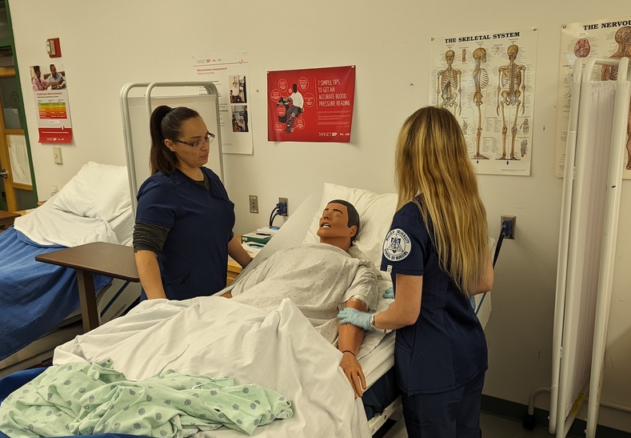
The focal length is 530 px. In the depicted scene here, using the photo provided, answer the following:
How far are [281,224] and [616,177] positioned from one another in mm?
1814

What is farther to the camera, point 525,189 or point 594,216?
point 525,189

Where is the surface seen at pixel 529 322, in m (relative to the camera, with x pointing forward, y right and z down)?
(2.32, 0.94, 0.45)

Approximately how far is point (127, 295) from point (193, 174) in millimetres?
1610

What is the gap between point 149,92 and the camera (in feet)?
8.65

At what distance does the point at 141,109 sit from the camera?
276 cm

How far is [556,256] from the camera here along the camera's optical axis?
221 centimetres

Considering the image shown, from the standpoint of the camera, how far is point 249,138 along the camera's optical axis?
9.88 feet

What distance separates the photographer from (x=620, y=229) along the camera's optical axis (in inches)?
81.0

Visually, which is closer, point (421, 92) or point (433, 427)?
point (433, 427)

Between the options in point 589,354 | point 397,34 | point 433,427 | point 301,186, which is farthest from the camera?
point 301,186

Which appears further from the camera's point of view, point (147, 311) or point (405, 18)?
point (405, 18)

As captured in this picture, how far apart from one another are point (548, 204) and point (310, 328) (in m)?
1.25

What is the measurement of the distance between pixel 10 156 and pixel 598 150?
15.6ft

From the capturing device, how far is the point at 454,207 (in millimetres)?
1421

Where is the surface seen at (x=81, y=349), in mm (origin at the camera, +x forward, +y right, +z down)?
(1566, -687, 382)

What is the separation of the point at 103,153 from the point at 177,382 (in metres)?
2.89

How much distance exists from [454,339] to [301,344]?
44 cm

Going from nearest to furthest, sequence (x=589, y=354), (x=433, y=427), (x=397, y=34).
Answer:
1. (x=433, y=427)
2. (x=589, y=354)
3. (x=397, y=34)

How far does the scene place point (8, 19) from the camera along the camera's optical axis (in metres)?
4.08

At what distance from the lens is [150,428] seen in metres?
1.15

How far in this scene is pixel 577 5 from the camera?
2001 millimetres

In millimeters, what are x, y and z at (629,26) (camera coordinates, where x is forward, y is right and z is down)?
(1915, 1129, -692)
